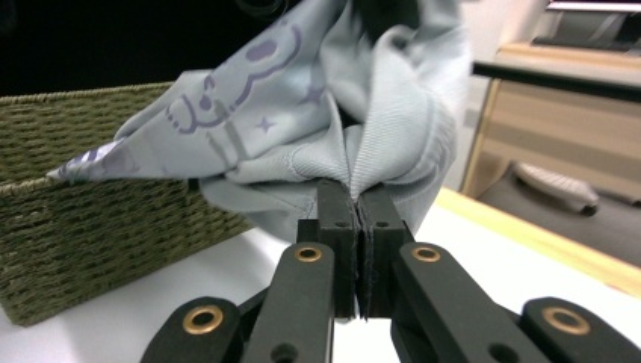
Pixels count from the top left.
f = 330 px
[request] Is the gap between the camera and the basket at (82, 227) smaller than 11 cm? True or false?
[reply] False
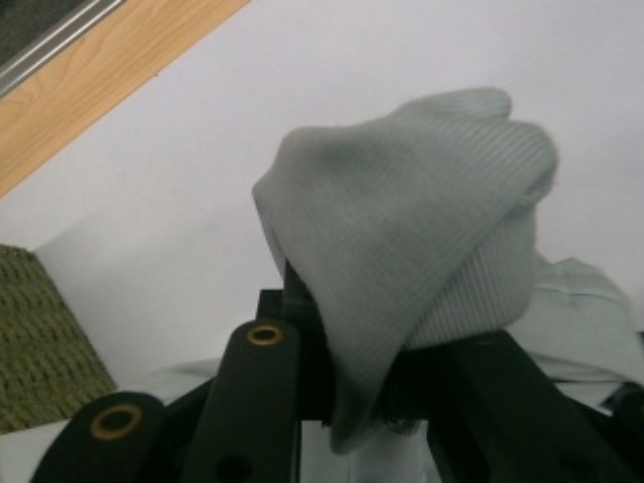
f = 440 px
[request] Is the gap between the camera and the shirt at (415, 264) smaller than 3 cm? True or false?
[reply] False
